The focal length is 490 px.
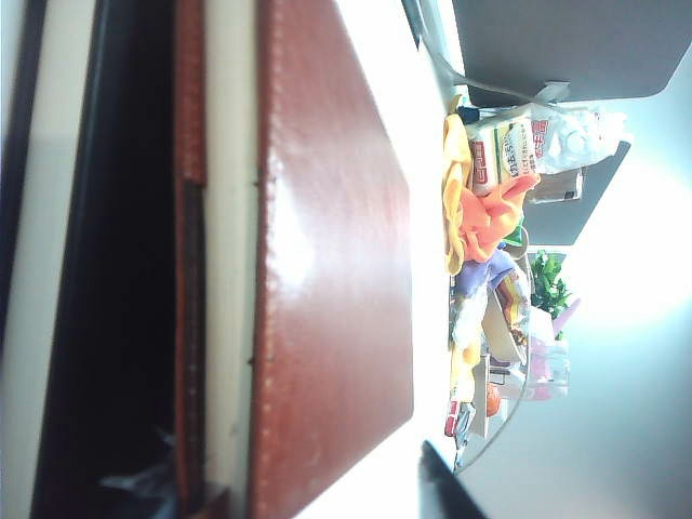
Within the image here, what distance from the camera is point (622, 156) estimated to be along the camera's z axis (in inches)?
43.91

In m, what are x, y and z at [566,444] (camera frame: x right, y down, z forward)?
(1.661, 1.454, 3.893)

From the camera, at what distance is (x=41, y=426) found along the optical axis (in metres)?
0.093

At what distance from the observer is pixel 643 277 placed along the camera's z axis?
3632mm

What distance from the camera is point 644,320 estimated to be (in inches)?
143.52

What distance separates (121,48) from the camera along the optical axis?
0.107 metres

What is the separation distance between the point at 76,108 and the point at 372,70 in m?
0.307

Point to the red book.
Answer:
(335, 270)

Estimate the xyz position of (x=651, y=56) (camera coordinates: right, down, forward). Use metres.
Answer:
(0.438, -0.303, 0.728)

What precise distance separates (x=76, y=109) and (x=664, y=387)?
14.297 feet

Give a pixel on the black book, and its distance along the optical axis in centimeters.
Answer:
(120, 270), 10.5 centimeters

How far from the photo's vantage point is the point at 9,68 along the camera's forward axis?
0.350 feet

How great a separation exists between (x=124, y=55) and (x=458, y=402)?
83.7cm

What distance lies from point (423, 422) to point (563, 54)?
1.890 feet

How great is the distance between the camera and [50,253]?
9.8 centimetres

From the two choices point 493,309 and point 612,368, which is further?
point 612,368

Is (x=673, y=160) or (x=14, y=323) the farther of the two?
(x=673, y=160)

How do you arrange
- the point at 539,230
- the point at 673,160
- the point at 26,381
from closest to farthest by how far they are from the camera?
the point at 26,381
the point at 539,230
the point at 673,160

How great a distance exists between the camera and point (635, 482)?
147.51 inches
